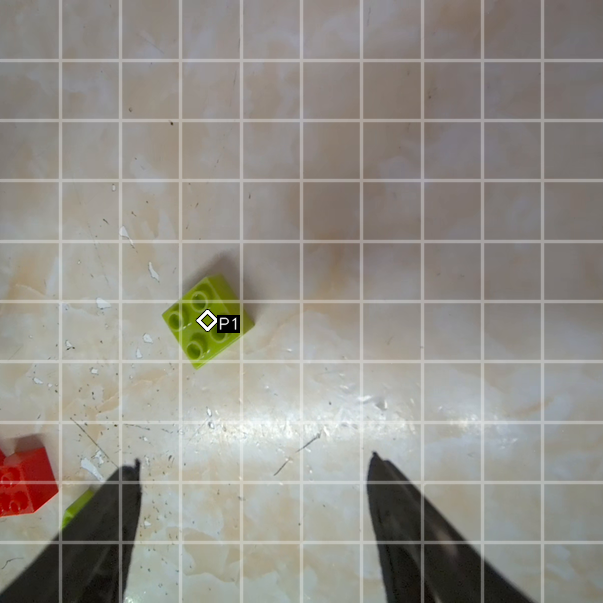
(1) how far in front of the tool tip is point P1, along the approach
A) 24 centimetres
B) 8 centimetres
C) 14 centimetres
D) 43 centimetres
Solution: B
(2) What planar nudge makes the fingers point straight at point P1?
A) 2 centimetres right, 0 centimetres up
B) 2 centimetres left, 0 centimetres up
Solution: B
